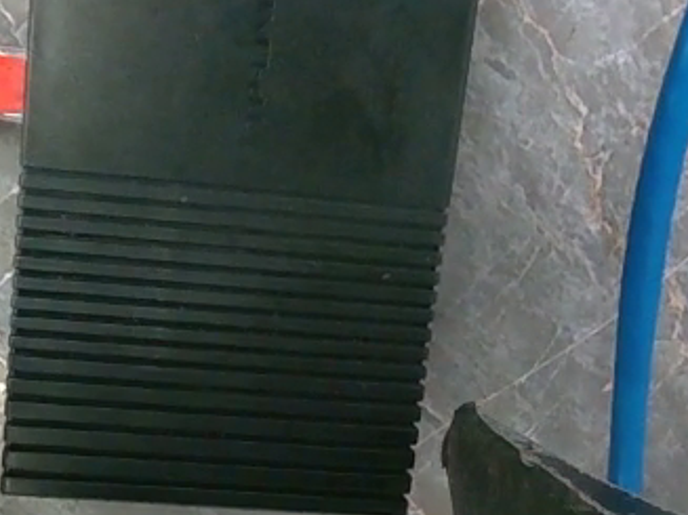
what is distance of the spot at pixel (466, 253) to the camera 17.4 cm
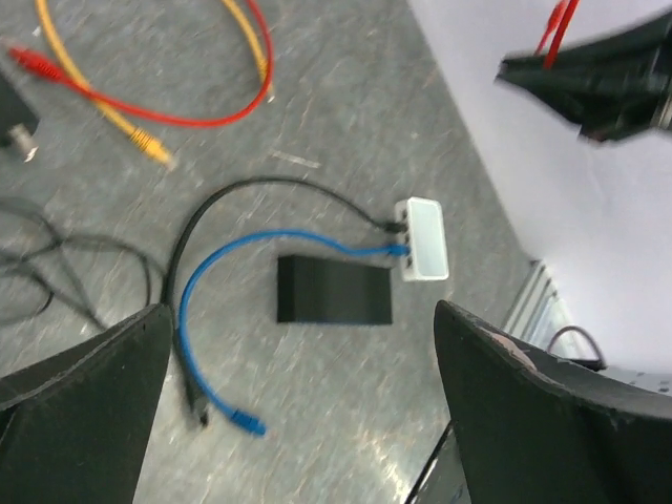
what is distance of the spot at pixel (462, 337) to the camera 12.3 cm
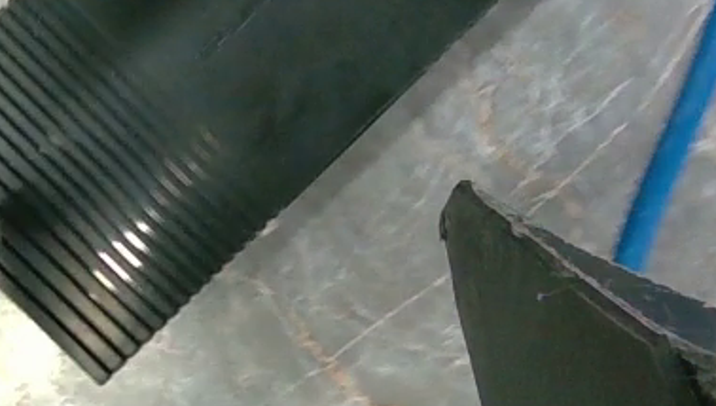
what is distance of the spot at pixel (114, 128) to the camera 14.9 cm
